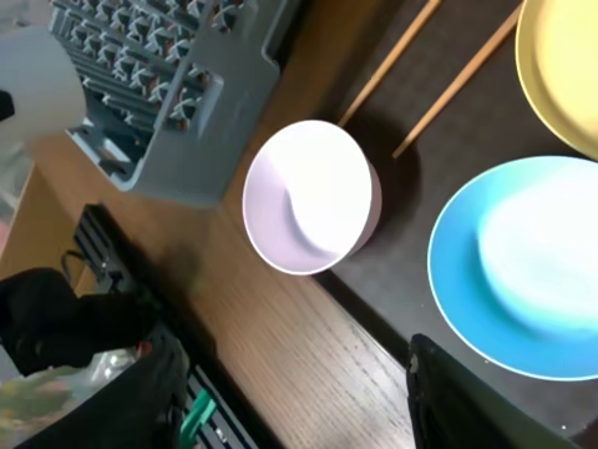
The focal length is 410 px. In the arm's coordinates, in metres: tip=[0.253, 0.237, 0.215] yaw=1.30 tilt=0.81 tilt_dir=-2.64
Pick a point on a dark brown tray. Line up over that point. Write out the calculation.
Dark brown tray: at (486, 131)
Where the gripper would land: (473, 309)
Error right in the picture ≈ 0.009 m
Error up in the picture ≈ 0.120 m
Picture right, in the arm's axes = (cos(yaw), sin(yaw)) = (cos(1.30), sin(1.30)) = (0.267, 0.964)
Picture up, in the arm's axes = (-sin(yaw), cos(yaw)) = (-0.964, 0.267)
Move = error right × picture right + error up × picture up = 0.009 × (0.267, 0.964) + 0.120 × (-0.964, 0.267) = (-0.113, 0.041) m
New position = tip + move = (0.253, 0.237) + (-0.113, 0.041) = (0.140, 0.278) m
Distance to move = √((-0.113)² + 0.041²) = 0.120 m
Lined up already (within 0.02 m)? 0.120 ≥ 0.02, so no
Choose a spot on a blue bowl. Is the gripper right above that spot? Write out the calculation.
Blue bowl: at (538, 356)
Where the gripper would land: (473, 309)
Error right in the picture ≈ 0.035 m
Error up in the picture ≈ -0.025 m
Picture right, in the arm's axes = (cos(yaw), sin(yaw)) = (cos(1.30), sin(1.30)) = (0.267, 0.964)
Picture up, in the arm's axes = (-sin(yaw), cos(yaw)) = (-0.964, 0.267)
Move = error right × picture right + error up × picture up = 0.035 × (0.267, 0.964) + (-0.025) × (-0.964, 0.267) = (0.033, 0.027) m
New position = tip + move = (0.253, 0.237) + (0.033, 0.027) = (0.286, 0.264) m
Distance to move = √(0.033² + 0.027²) = 0.043 m
Lined up (within 0.02 m)? 0.043 ≥ 0.02, so no
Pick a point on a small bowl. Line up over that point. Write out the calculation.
Small bowl: at (312, 201)
Where the gripper would land: (473, 309)
Error right in the picture ≈ -0.134 m
Error up in the picture ≈ 0.084 m
Picture right, in the arm's axes = (cos(yaw), sin(yaw)) = (cos(1.30), sin(1.30)) = (0.267, 0.964)
Picture up, in the arm's axes = (-sin(yaw), cos(yaw)) = (-0.964, 0.267)
Move = error right × picture right + error up × picture up = -0.134 × (0.267, 0.964) + 0.084 × (-0.964, 0.267) = (-0.117, -0.107) m
New position = tip + move = (0.253, 0.237) + (-0.117, -0.107) = (0.136, 0.130) m
Distance to move = √((-0.117)² + (-0.107)²) = 0.159 m
Lined up already (within 0.02 m)? 0.159 ≥ 0.02, so no
